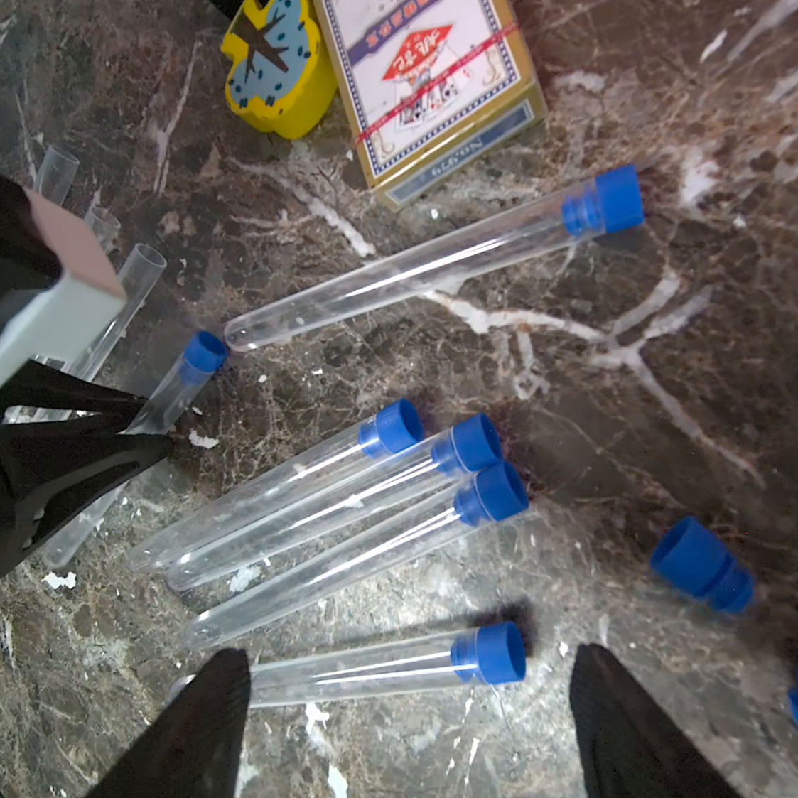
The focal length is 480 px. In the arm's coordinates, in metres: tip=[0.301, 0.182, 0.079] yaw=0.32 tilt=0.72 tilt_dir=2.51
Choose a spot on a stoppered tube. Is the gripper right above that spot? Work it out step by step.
Stoppered tube: pixel (353, 676)
Spot straight below the gripper: (499, 589)
Gap right in the picture ≈ -0.056 m
Gap up in the picture ≈ -0.036 m
Picture right, in the arm's axes = (cos(yaw), sin(yaw)) = (cos(0.32), sin(0.32)) = (0.949, 0.315)
Picture up, in the arm's axes = (-sin(yaw), cos(yaw)) = (-0.315, 0.949)
Move = gap right × picture right + gap up × picture up = -0.056 × (0.949, 0.315) + (-0.036) × (-0.315, 0.949) = (-0.042, -0.052) m
Goal = tip + move = (0.301, 0.182) + (-0.042, -0.052) = (0.259, 0.130) m
Length of the move = √((-0.042)² + (-0.052)²) = 0.067 m
Lined up (within 0.02 m)? 0.067 ≥ 0.02, so no
